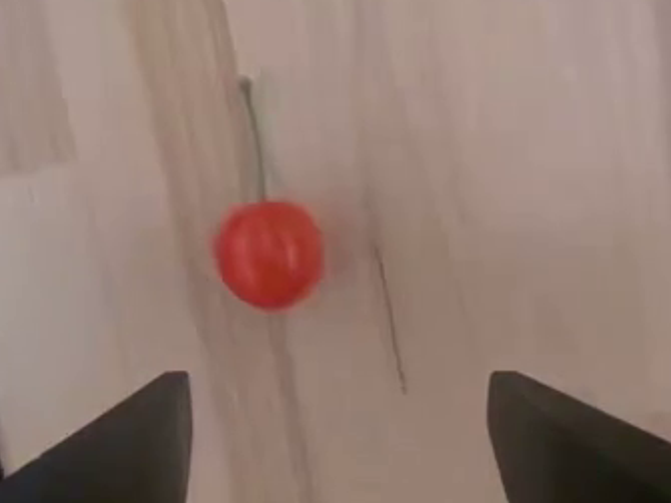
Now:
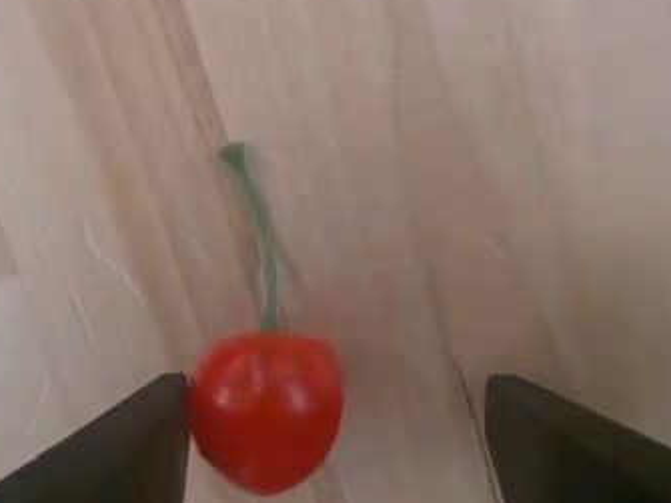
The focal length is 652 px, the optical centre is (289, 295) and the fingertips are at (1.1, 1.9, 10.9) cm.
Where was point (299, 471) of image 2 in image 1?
[291, 295]
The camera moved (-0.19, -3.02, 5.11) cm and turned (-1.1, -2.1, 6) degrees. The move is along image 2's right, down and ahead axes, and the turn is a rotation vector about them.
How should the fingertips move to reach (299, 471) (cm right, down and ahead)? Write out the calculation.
In image 1: (291, 295)
Lens distortion: small
With the camera's turn undone = (291, 295) rotated by (1.1, 2.1, -6) degrees = (314, 281)
Parallax in y = 281 - 471 = -190 px
Pixels from centre = 281 - 295 = -14 px
Depth = (focal length × move down - pixels from centre × move ahead) / parallax = (652 × (-3.02) - (-14) × 5.11) / (-190) = (-1969.04 - (-71.54)) / (-190) = -1897.5 / (-190) = 10.0 cm
Right of the camera = (x - centre x) × depth / focal length = (299 - 289) × 10.0 / 652 = 0.2 cm
Down from the camera = (y - centre y) × depth / focal length = (471 - 295) × 10.0 / 652 = 2.7 cm
Offset = (right, down, depth) - fingertips = (0.2, 2.7, 10.0) - (1.1, 1.9, 10.9) = (-0.9, 0.8, -0.9) cm
Would closing now pinch that exact spot? yes
